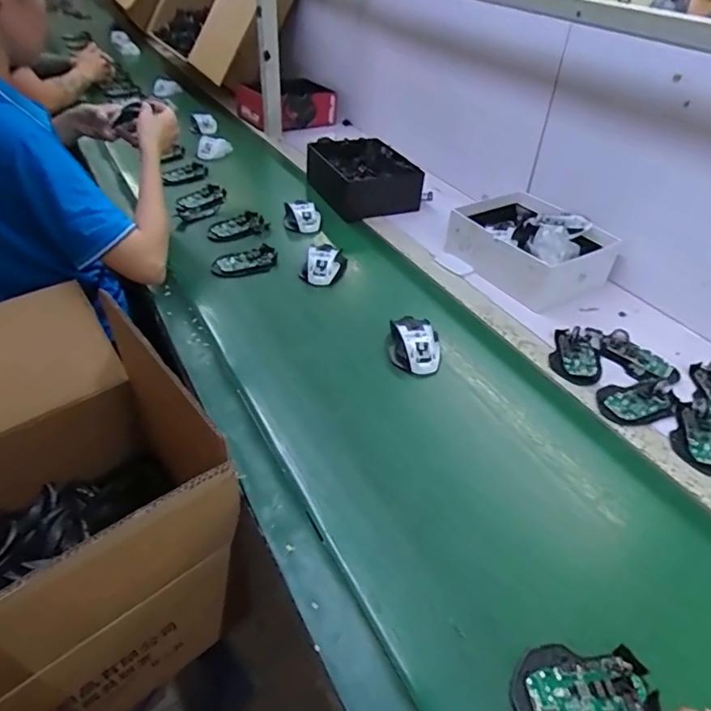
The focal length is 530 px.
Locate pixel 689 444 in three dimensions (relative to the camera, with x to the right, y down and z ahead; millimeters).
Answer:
(418, 111, 657)

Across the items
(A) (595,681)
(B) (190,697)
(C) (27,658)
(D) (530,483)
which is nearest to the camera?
(A) (595,681)

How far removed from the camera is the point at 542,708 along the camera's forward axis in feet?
1.399

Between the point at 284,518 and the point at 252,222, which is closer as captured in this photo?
the point at 284,518

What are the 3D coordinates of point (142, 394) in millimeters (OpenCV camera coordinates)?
(-348, 64, 856)

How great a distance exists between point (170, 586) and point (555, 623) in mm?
412

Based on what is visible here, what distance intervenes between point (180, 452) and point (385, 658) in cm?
57.9

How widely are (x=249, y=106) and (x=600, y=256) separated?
3.659 ft

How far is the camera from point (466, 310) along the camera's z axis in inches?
34.40

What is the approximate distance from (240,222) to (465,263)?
440 millimetres

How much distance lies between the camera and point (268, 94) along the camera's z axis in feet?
4.511

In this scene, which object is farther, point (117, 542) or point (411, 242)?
point (411, 242)

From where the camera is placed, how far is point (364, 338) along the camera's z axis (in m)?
0.957

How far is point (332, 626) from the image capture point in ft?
1.585

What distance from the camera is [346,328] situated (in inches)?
37.77

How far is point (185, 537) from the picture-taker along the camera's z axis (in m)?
0.553

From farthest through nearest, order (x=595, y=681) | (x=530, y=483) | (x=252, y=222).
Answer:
(x=252, y=222) → (x=530, y=483) → (x=595, y=681)

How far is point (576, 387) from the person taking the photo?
73.3cm

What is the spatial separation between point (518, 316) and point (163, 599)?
2.137ft

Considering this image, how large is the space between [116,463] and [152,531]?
0.439 metres

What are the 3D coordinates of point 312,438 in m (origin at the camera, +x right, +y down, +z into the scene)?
(-0.055, 0.105, 0.664)

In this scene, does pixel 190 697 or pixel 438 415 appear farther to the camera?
pixel 190 697

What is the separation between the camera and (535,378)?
2.447ft
